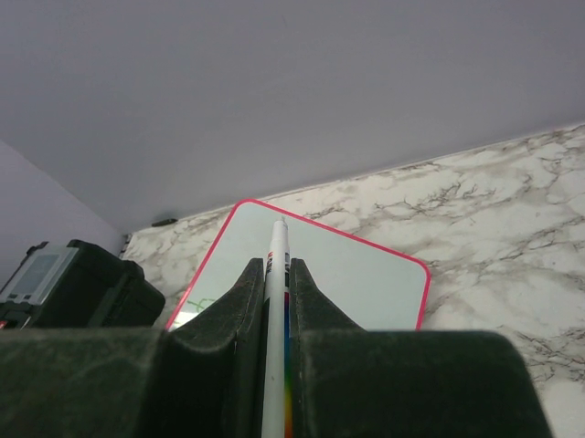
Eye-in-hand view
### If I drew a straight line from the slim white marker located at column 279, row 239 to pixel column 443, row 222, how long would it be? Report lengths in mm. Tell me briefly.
About 481 mm apart.

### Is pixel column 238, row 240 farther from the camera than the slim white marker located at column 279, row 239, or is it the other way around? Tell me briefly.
Pixel column 238, row 240, by depth.

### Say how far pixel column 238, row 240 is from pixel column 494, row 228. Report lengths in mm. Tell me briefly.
Around 383 mm.

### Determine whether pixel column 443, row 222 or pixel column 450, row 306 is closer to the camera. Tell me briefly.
Pixel column 450, row 306 is closer to the camera.

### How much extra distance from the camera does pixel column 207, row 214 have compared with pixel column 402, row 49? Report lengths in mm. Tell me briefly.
Roughly 329 mm.

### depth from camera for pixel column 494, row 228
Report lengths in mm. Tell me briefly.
Depth: 537 mm.

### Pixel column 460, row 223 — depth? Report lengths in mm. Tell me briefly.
Somewhere near 568 mm.

